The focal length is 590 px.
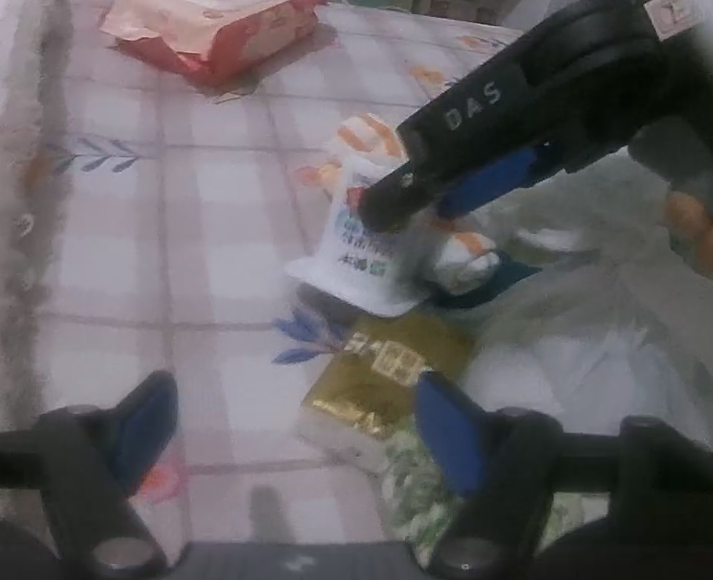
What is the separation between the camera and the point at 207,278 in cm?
28.3

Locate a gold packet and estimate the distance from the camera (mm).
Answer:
(387, 371), 240 mm

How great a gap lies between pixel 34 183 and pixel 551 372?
279 mm

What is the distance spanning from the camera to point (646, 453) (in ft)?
0.28

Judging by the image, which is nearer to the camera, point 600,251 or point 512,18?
point 600,251

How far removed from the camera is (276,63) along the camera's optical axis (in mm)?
457

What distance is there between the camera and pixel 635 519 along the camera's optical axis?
0.07m

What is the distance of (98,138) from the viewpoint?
1.080 ft

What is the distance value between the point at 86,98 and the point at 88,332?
20.0 centimetres

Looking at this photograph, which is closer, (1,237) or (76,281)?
(1,237)

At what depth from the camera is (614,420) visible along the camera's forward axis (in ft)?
0.72

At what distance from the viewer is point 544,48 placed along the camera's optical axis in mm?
159

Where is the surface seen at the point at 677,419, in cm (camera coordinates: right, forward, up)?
(13.8, 21.9, -5.7)

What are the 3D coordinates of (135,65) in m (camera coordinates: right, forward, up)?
(-0.168, 0.401, 0.172)

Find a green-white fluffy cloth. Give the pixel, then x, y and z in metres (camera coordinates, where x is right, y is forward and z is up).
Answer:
(418, 488), at (0.023, 0.202, -0.072)

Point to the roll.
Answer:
(356,253)

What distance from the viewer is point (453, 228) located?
27.9cm

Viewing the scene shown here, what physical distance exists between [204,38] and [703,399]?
379 millimetres

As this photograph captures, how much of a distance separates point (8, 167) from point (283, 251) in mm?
150
